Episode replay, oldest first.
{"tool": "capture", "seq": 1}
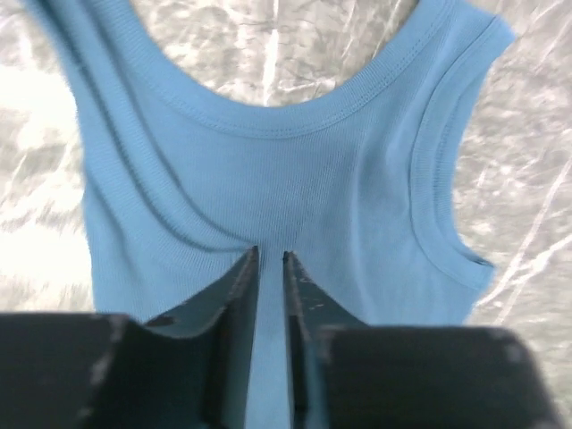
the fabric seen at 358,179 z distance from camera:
9 in
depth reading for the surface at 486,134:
10 in
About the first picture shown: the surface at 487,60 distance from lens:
10 in
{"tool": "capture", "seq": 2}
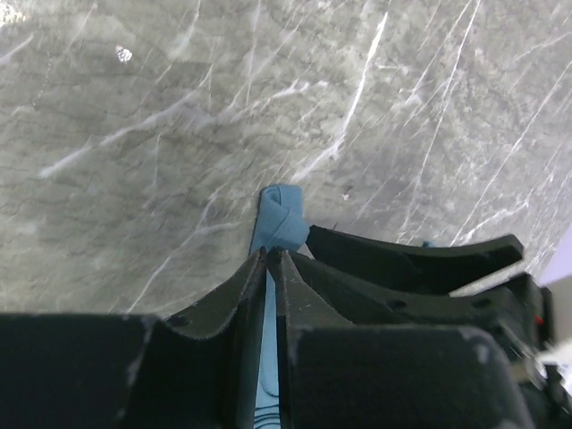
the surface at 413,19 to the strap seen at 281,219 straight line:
7 in
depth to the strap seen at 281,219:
9 in
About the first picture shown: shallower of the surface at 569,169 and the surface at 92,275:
The surface at 92,275
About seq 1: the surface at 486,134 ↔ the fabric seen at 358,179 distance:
4 in
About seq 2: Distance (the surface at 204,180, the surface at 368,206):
6 in
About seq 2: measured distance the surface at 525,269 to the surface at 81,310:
26 in
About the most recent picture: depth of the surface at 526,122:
16 in
